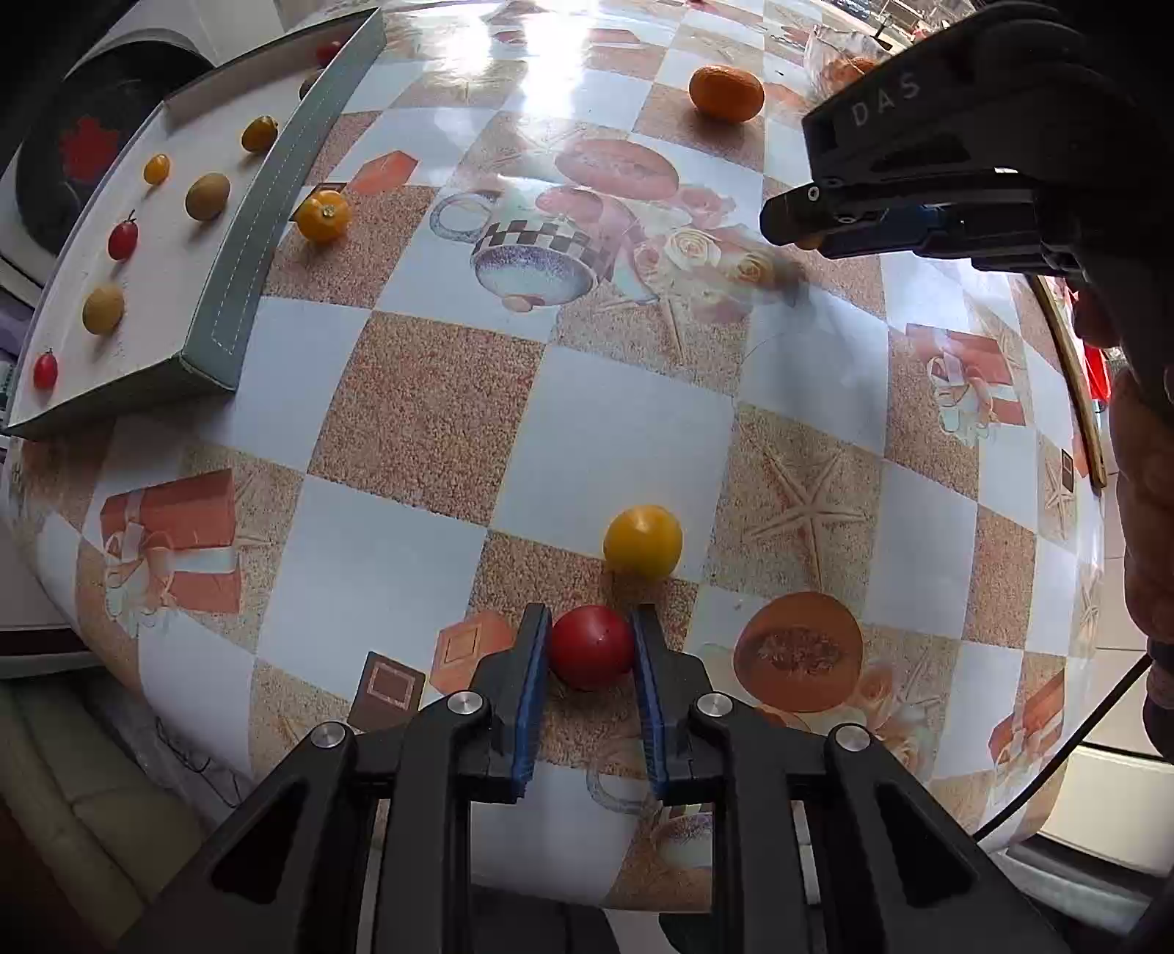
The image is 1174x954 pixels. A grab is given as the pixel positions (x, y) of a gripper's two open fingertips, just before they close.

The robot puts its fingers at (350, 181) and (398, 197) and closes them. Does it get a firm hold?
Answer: No

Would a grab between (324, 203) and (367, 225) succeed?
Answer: Yes

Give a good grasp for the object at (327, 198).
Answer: [[306, 280], [349, 182]]

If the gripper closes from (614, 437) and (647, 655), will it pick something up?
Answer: Yes

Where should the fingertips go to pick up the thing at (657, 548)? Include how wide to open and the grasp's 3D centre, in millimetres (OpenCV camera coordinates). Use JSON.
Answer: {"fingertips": [[624, 476], [652, 616]], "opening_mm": 42, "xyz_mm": [13, 13, 130]}

